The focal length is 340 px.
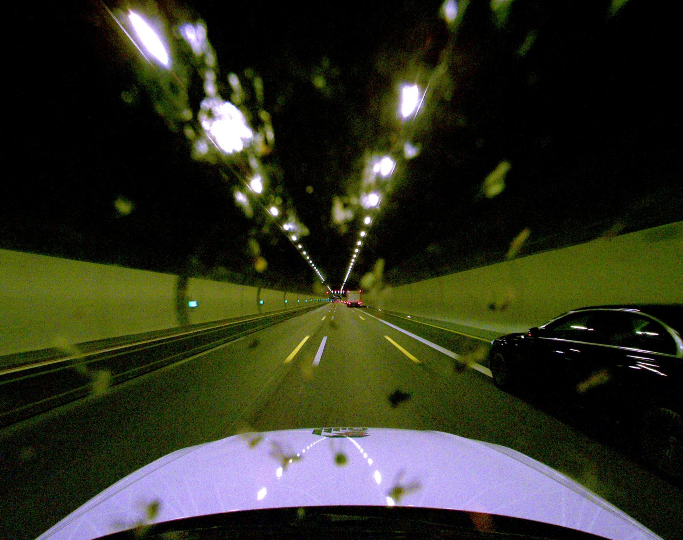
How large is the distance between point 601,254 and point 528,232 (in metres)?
2.93

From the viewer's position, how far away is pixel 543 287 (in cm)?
1209

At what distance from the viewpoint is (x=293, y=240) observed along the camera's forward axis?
34370 mm

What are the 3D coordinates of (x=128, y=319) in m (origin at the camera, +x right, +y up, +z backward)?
(-9.65, -2.22, -15.15)

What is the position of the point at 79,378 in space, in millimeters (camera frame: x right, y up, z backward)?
(-4333, -1775, -5439)

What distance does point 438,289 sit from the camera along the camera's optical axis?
24502 mm

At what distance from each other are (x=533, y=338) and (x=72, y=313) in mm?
14403

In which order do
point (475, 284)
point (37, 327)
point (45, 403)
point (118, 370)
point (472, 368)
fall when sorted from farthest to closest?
point (475, 284)
point (37, 327)
point (472, 368)
point (118, 370)
point (45, 403)

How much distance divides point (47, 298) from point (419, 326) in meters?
16.1

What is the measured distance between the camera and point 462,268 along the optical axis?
19117 mm

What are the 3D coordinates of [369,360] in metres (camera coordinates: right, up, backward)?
(0.69, -2.22, -8.24)

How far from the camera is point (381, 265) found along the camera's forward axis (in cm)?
4108

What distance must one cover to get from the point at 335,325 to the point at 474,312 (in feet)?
25.3

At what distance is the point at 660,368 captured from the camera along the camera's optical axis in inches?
114

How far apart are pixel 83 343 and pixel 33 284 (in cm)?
265

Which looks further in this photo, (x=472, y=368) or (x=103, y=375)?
(x=472, y=368)

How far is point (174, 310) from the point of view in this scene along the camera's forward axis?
19.5m

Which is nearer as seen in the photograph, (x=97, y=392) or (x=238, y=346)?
(x=97, y=392)

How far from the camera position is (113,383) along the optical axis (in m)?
6.14

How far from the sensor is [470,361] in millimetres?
8155

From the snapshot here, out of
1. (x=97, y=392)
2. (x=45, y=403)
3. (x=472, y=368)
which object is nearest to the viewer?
(x=45, y=403)

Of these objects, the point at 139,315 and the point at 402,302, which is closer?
the point at 139,315

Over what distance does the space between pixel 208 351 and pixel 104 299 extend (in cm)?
679
